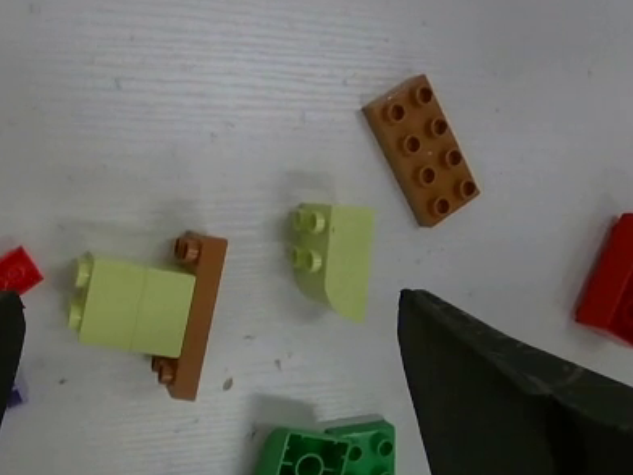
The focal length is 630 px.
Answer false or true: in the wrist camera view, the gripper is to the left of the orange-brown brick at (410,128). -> true
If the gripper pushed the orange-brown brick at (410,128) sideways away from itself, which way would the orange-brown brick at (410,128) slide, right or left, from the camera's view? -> right
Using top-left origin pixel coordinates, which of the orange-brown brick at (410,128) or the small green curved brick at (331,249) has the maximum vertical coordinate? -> the small green curved brick
